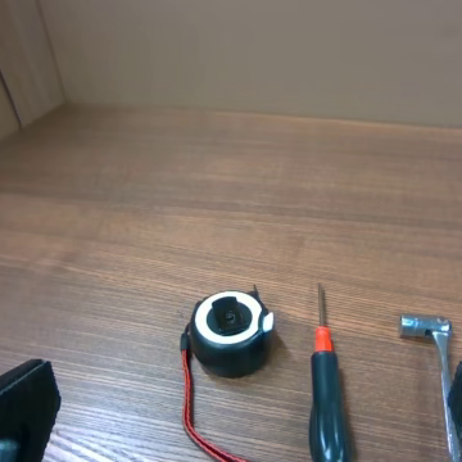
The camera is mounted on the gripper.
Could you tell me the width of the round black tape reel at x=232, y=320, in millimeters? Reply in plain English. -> The width of the round black tape reel at x=232, y=320 is 53 millimeters.
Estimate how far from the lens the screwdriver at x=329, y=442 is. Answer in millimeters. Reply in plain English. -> The camera is separated from the screwdriver at x=329, y=442 by 221 millimeters.
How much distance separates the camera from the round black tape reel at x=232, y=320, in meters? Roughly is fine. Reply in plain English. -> From where the picture was taken, the round black tape reel at x=232, y=320 is about 0.27 meters away.
